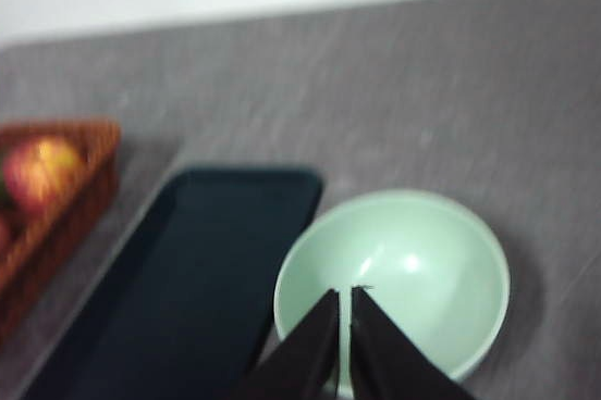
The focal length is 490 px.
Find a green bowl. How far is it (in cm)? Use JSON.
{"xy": [427, 258], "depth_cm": 35.2}
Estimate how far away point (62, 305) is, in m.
0.411
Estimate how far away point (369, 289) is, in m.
0.357
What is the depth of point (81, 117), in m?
0.630
